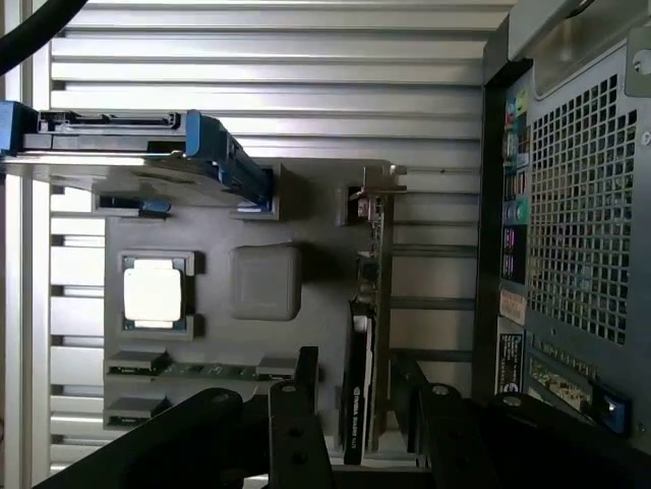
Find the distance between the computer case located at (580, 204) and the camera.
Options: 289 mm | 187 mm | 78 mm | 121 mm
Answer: 187 mm
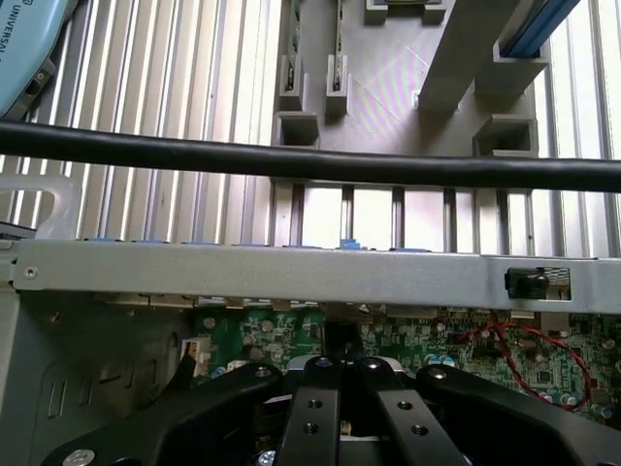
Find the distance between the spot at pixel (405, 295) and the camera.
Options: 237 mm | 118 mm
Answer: 118 mm
